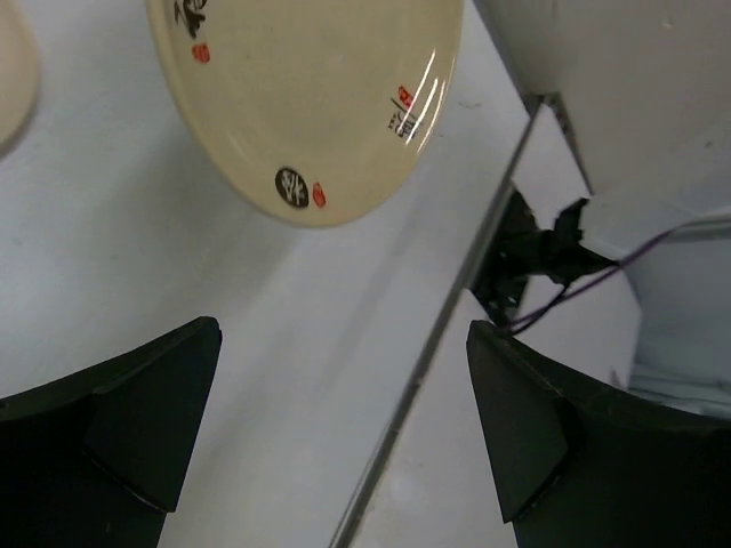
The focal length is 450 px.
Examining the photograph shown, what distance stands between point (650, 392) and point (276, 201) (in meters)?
1.64

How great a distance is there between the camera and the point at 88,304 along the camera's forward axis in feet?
0.95

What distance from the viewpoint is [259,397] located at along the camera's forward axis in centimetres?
37.1

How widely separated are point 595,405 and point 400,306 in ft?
1.36

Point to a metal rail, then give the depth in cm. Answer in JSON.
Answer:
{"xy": [446, 320], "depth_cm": 54.5}

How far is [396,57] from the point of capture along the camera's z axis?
0.19m

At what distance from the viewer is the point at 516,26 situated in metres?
0.70

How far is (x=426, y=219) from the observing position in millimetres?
528

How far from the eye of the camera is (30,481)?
0.218ft

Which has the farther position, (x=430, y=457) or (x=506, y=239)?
(x=506, y=239)

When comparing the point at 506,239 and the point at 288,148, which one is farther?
the point at 506,239

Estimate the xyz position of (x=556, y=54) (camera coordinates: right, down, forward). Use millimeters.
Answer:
(321, -360, 714)

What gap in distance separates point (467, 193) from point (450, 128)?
3.38 inches

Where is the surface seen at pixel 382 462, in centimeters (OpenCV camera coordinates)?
(2.6, 19.1, 46.3)

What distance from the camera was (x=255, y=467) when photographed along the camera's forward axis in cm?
36.6

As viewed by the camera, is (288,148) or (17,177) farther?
(17,177)

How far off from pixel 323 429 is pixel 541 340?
1.416 ft

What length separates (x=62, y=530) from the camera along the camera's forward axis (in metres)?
0.08
